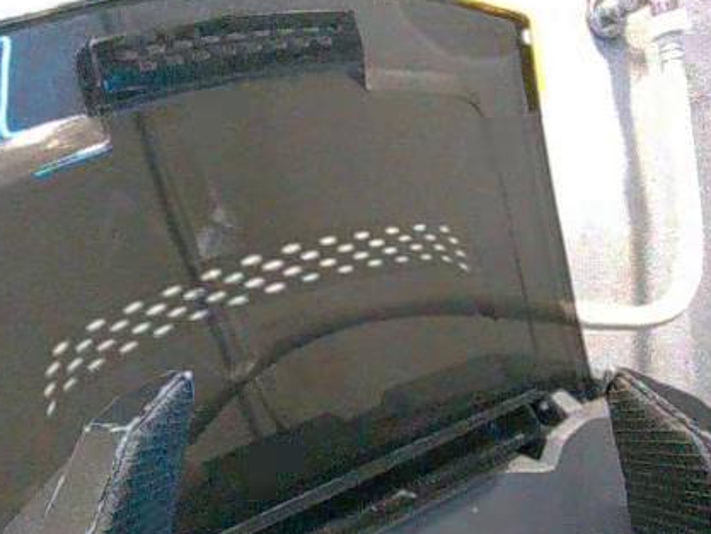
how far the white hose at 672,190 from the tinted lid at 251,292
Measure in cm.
49.5
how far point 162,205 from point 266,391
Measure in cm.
11.7
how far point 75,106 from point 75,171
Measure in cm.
3.1
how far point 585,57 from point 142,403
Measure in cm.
67.9
